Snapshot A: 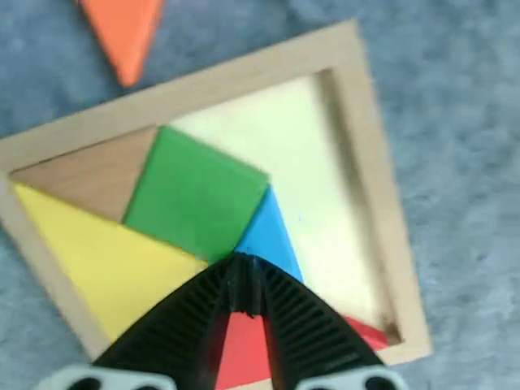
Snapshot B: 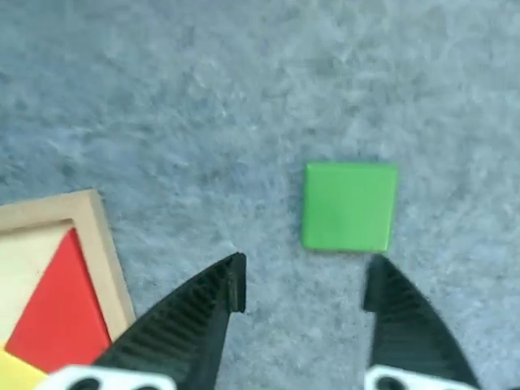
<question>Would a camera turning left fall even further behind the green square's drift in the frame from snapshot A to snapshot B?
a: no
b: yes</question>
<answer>b</answer>
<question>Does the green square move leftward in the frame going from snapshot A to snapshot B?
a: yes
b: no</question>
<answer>b</answer>
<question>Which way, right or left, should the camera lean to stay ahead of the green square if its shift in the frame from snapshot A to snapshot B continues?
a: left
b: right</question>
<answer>b</answer>
